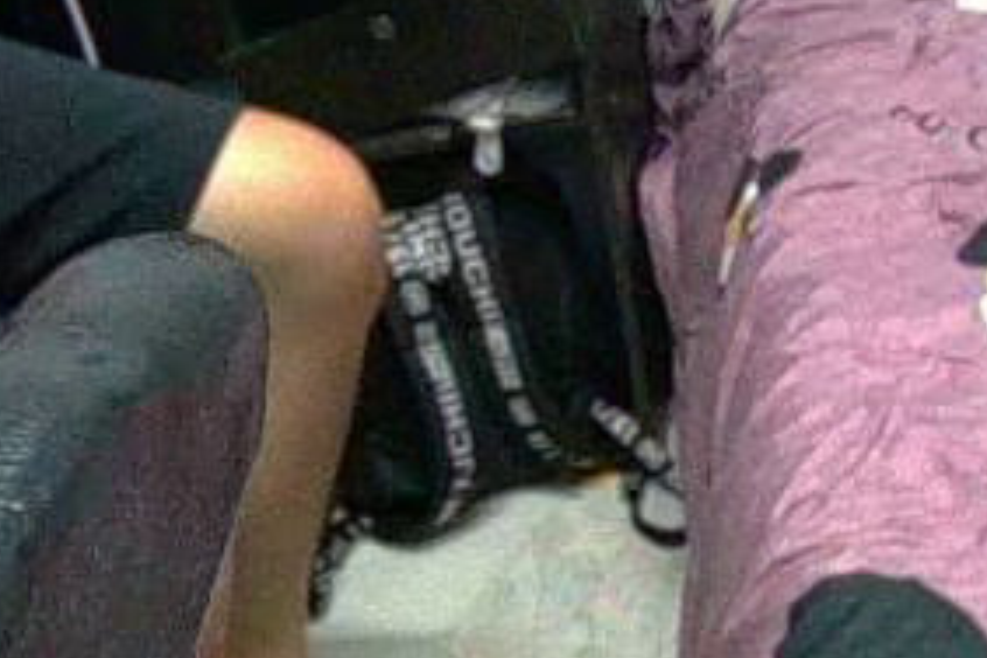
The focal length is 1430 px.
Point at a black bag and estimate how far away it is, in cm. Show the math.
Location: (495, 351)
Endpoints: (509, 173), (509, 488)
Size in pixels = 488 - 173 = 315 px
True size: about 29.4 cm
Distance = focal length * true size / size in pixels = 1430 * 29.4 / 315 = 133.5 cm
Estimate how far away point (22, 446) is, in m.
0.068
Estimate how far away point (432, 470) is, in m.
1.289
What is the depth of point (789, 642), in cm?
62.1
